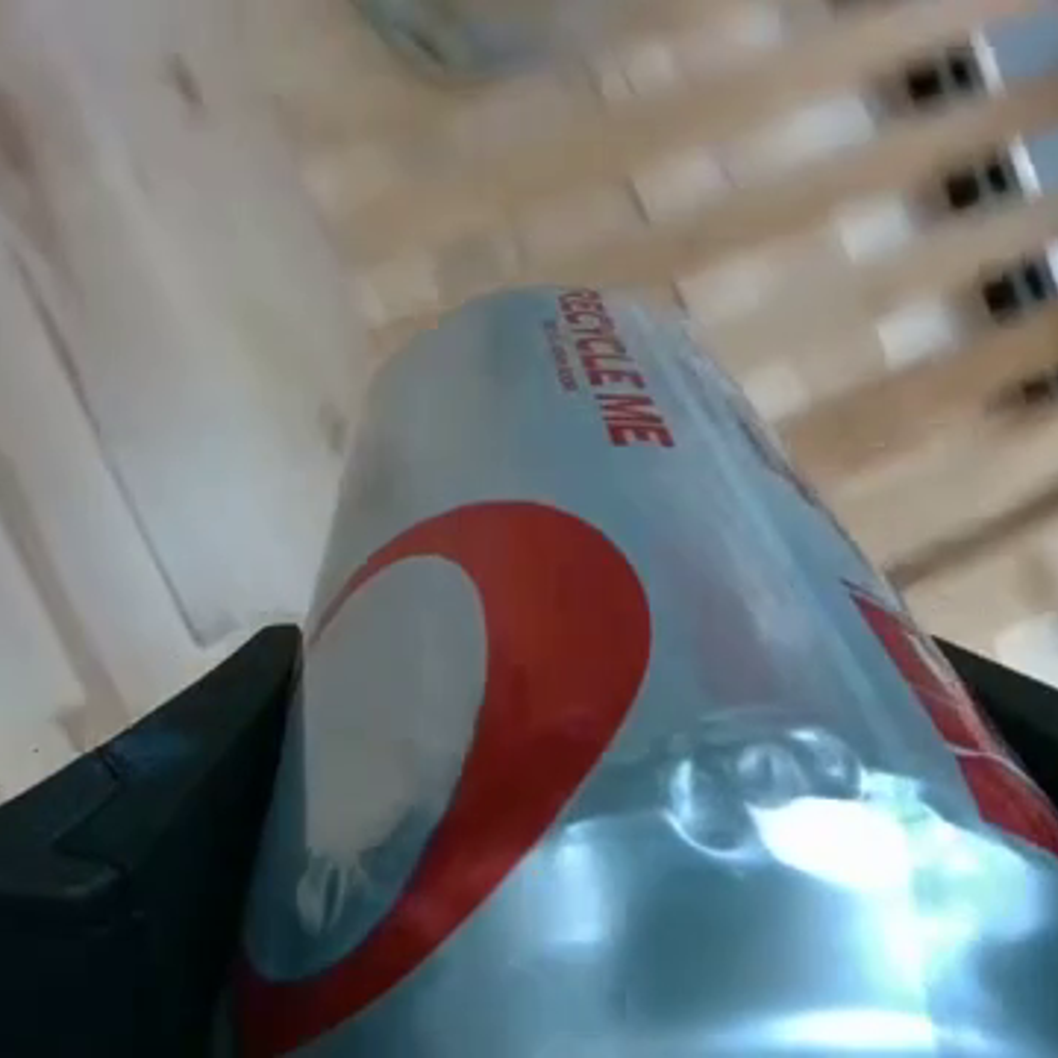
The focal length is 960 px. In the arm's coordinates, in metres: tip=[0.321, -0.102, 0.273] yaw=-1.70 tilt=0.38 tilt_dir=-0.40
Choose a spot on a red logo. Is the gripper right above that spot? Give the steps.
Red logo: at (551, 574)
Where the gripper would land: (642, 682)
Error right in the picture ≈ -0.014 m
Error up in the picture ≈ 0.014 m
Picture right, in the arm's axes = (cos(yaw), sin(yaw)) = (cos(-1.70), sin(-1.70)) = (-0.129, -0.992)
Picture up, in the arm's axes = (-sin(yaw), cos(yaw)) = (0.992, -0.129)
Move = error right * picture right + error up * picture up = -0.014 * (-0.129, -0.992) + 0.014 * (0.992, -0.129) = (0.016, 0.012) m
New position = tip + move = (0.321, -0.102) + (0.016, 0.012) = (0.337, -0.090) m
Distance to move = sqrt(0.016^2 + 0.012^2) = 0.02000 m
Lined up (within 0.02 m)? 0.02000 >= 0.02, so no
